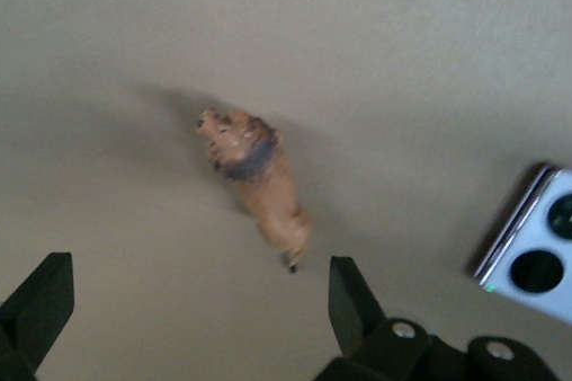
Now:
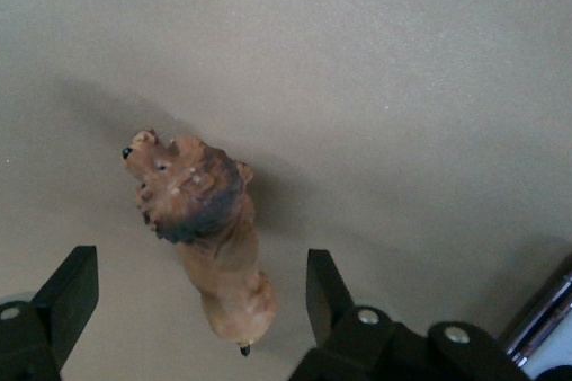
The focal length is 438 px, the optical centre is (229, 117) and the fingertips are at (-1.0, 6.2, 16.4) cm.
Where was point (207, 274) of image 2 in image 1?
[258, 200]
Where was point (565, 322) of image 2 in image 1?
[531, 217]
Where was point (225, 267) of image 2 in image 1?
[271, 196]
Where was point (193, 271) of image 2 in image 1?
[247, 199]
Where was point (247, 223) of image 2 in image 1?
[283, 165]
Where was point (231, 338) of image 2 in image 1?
[281, 248]
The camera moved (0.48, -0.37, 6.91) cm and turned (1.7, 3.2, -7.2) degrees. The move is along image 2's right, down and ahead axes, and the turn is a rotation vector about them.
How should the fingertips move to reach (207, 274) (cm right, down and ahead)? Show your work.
In image 1: (258, 200)
Lens distortion: small
Corrected for the turn = (258, 200) rotated by (-1.7, -3.2, 7.2) degrees = (222, 215)
Parallax in y = 215 - 274 = -59 px
Pixels from centre = 215 - 117 = 98 px
Depth = (focal length * move down - pixels from centre * move ahead) / parallax = (438 * (-0.37) - 98 * 6.91) / (-59) = (-162.06 - 677.18) / (-59) = -839.24 / (-59) = 14.2 cm
Right of the camera = (x - centre x) * depth / focal length = (207 - 229) * 14.2 / 438 = -0.7 cm
Down from the camera = (y - centre y) * depth / focal length = (274 - 117) * 14.2 / 438 = 5.1 cm
From the fingertips = (right, down, depth) - fingertips = (-0.7, 5.1, 14.2) - (-1.0, 6.2, 16.4) = (0.3, -1.1, -2.2) cm
Would closing now pinch that exact spot? maybe
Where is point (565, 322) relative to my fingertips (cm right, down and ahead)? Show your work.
In image 1: (531, 217)
Lens distortion: small
Corrected for the turn = (531, 217) rotated by (-1.7, -3.2, 7.2) degrees = (483, 262)
Parallax in x = 483 - 565 = -82 px
Pixels from centre = 483 - 229 = 254 px
Depth = (focal length * move right - pixels from centre * move ahead) / parallax = (438 * 0.48 - 254 * 6.91) / (-82) = (210.24 - 1755.14) / (-82) = -1544.9 / (-82) = 18.8 cm
Right of the camera = (x - centre x) * depth / focal length = (565 - 229) * 18.8 / 438 = 14.4 cm
Down from the camera = (y - centre y) * depth / focal length = (322 - 117) * 18.8 / 438 = 8.8 cm
From the fingertips = (right, down, depth) - fingertips = (14.4, 8.8, 18.8) - (-1.0, 6.2, 16.4) = (15.4, 2.6, 2.4) cm
Would closing now pinch that exact spot? no
